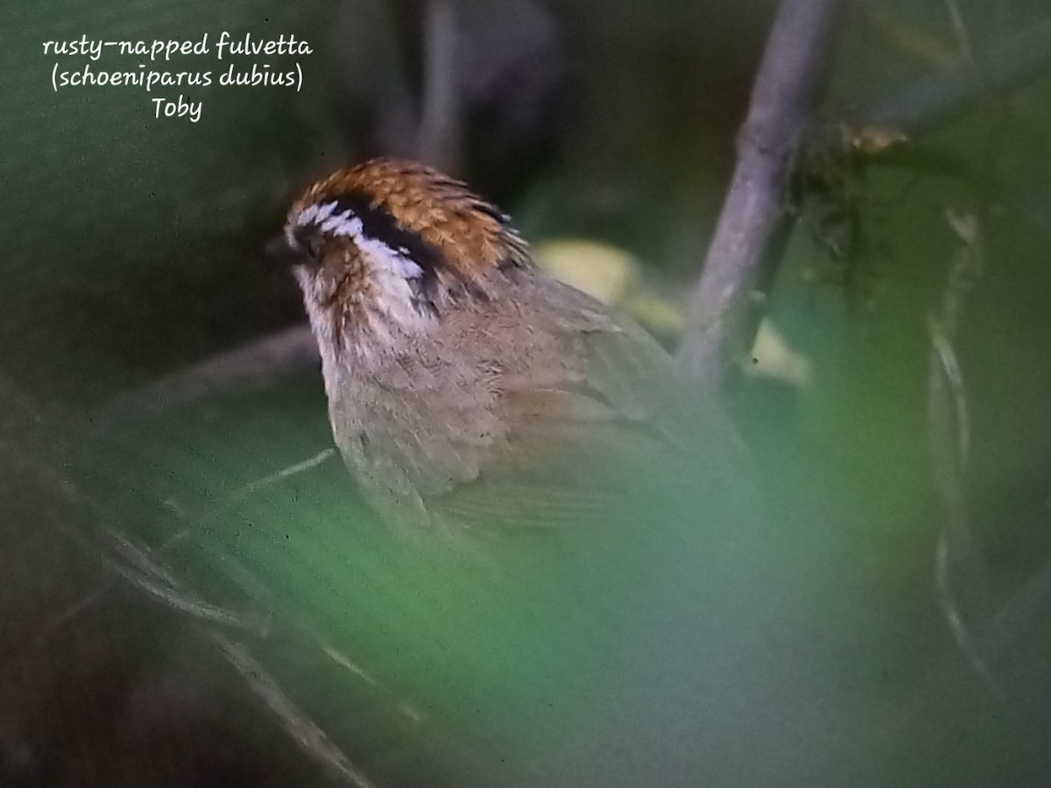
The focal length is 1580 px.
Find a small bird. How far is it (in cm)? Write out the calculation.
Location: (479, 363)
Edge pixels: (290, 215), (722, 487)
Span in pixels = √((722 − 290)² + (487 − 215)²) = 510 px
Physical span ≈ 7.0 cm
Depth = focal length × physical span / span in pixels = 1580 × 7.0 / 510 = 21.7 cm
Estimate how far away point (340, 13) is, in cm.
20.7
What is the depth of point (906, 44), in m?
0.204
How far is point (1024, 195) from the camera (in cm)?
20.5
